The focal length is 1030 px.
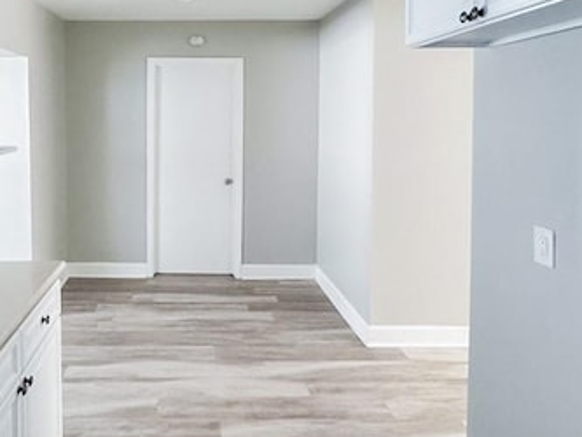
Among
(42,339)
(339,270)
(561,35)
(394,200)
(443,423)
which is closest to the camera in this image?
(561,35)

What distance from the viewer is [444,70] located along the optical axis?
21.8 feet

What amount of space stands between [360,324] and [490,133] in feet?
11.5

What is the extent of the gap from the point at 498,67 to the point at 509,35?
0.73ft

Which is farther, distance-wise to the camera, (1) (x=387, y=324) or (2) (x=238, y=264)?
(2) (x=238, y=264)

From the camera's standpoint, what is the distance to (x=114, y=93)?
29.8 ft

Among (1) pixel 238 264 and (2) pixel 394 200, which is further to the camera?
(1) pixel 238 264

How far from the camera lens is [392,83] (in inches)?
260

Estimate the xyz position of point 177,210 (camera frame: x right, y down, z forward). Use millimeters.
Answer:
(-1046, -73, 9419)

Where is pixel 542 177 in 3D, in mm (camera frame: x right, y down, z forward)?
(735, -119, 3089)

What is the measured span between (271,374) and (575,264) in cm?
322

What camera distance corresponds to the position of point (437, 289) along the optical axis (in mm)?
6755

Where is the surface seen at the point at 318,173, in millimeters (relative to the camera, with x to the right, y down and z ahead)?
(243, -391, 9142)

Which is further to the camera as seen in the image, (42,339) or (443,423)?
(443,423)

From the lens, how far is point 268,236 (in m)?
9.30

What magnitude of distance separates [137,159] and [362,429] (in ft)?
16.1

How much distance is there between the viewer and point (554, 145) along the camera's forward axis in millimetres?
2999

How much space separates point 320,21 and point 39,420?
6.17 m

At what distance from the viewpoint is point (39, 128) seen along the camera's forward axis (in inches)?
301

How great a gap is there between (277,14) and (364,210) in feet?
7.69

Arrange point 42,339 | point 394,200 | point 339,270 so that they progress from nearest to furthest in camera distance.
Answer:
point 42,339
point 394,200
point 339,270

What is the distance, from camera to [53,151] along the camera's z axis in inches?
329

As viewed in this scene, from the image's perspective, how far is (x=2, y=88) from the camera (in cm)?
708
